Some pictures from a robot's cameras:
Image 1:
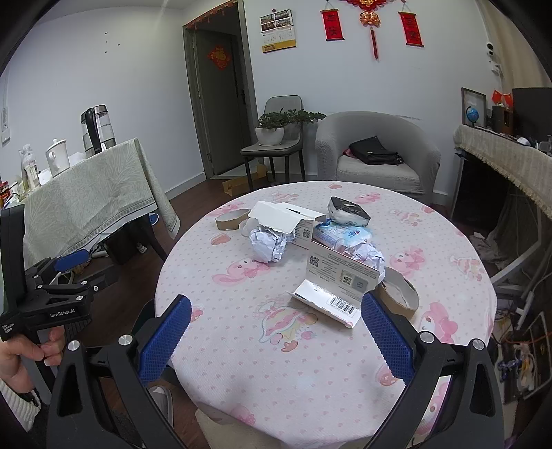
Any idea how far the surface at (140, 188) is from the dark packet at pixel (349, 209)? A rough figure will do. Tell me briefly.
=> 70 centimetres or so.
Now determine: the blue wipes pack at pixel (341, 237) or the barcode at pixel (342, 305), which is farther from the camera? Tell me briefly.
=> The blue wipes pack, by depth.
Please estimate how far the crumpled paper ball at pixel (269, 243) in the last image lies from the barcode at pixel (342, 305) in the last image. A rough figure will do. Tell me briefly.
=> 11 centimetres or so.
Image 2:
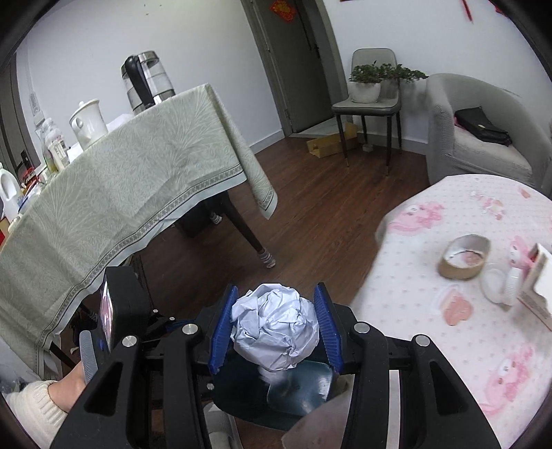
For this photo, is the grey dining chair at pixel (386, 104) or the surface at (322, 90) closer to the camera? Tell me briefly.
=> Looks like the grey dining chair at pixel (386, 104).
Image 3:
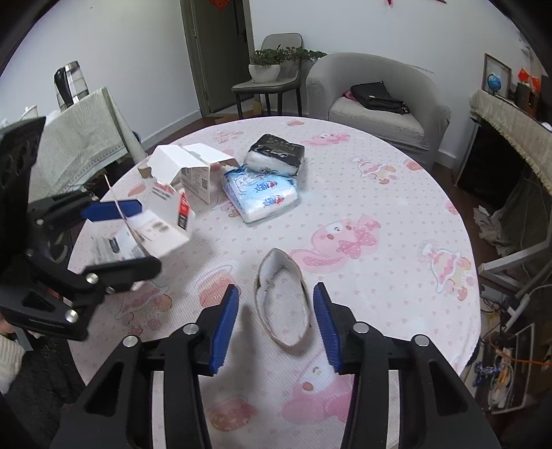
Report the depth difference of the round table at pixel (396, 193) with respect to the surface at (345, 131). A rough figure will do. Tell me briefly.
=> Around -11 centimetres, I think.
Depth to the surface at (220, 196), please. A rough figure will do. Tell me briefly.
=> Looks like 22 centimetres.
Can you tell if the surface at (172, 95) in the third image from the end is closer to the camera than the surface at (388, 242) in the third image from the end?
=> No
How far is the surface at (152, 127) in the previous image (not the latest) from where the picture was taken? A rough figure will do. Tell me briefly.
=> 37 centimetres or so.
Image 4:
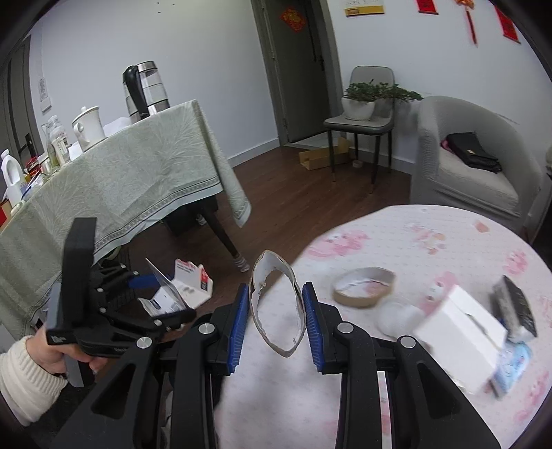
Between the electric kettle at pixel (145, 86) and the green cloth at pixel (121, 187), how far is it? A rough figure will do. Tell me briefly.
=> Best guess: 34 centimetres.
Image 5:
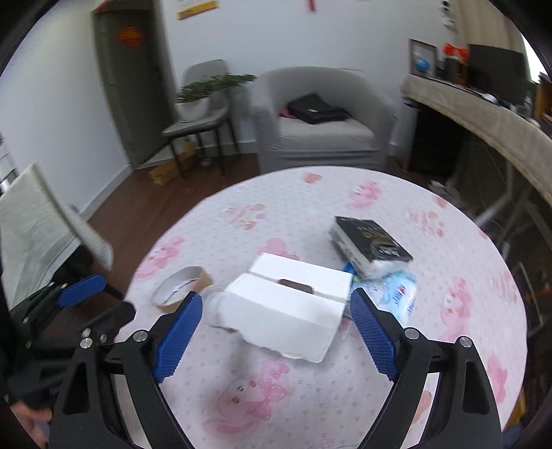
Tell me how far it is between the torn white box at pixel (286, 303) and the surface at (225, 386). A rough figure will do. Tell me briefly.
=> Looks like 9 centimetres.
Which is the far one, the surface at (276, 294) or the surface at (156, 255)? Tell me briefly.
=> My answer is the surface at (156, 255).
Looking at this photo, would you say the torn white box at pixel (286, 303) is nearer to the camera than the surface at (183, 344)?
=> No
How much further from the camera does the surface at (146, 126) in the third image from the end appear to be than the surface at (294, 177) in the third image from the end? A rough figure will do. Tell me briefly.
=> 141 centimetres behind.
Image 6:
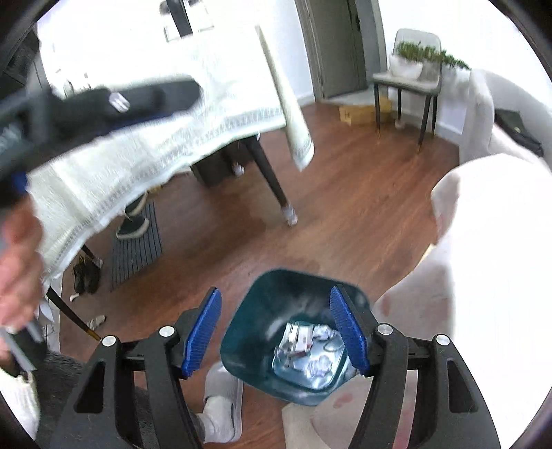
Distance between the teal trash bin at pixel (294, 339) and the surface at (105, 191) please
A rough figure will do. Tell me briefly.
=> They're about 61 centimetres apart.
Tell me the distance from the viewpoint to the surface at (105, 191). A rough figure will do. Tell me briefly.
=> Maybe 35 centimetres.
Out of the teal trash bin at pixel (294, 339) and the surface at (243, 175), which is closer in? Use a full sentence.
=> The teal trash bin at pixel (294, 339) is the nearer one.
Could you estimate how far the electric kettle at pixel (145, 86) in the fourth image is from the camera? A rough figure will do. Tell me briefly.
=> Depth: 45 centimetres.
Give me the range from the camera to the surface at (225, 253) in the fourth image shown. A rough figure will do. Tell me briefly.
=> Roughly 105 centimetres.
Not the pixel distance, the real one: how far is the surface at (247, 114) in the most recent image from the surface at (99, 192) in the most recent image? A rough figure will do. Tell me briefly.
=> The distance is about 38 centimetres.
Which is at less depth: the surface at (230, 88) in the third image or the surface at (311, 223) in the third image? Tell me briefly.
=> The surface at (311, 223) in the third image is closer.
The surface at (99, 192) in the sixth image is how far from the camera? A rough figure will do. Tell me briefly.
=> Maybe 34 centimetres.
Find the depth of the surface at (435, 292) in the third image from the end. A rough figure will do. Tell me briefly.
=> 17 centimetres or so.
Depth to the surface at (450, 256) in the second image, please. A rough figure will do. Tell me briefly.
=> I'd estimate 13 centimetres.
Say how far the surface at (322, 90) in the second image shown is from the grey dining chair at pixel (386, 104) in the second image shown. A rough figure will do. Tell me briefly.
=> Roughly 168 centimetres.
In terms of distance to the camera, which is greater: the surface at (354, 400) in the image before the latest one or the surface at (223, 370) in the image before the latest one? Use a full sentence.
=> The more distant is the surface at (223, 370) in the image before the latest one.
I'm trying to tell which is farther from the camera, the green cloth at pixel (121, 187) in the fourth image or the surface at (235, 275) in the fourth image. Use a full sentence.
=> The farther one is the surface at (235, 275) in the fourth image.
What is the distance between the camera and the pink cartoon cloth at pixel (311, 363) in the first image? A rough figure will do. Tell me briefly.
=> It's roughly 15 centimetres from the lens.
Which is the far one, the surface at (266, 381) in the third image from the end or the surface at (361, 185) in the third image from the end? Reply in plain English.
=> Looks like the surface at (361, 185) in the third image from the end.
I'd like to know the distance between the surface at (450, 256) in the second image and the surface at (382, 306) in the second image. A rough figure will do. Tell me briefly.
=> About 7 centimetres.
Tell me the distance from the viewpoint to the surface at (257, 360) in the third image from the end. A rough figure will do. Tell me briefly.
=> The depth is 16 centimetres.
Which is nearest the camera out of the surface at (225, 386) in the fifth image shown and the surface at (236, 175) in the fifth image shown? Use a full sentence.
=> The surface at (225, 386) in the fifth image shown is nearer.
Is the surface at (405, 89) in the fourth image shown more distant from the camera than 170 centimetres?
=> No
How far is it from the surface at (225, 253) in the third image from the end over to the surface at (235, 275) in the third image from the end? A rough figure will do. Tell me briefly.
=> 16 centimetres or so.
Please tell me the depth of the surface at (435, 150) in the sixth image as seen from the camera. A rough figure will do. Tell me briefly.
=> Its depth is about 100 centimetres.
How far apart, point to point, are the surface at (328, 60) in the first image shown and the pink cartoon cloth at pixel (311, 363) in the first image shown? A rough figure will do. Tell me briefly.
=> That's roughly 182 centimetres.
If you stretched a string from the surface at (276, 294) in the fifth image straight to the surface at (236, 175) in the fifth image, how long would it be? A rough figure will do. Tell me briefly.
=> The distance is about 135 centimetres.
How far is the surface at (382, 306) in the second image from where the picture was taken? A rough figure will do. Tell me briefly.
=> It's roughly 14 centimetres from the lens.
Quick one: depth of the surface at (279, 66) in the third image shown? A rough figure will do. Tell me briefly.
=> About 111 centimetres.
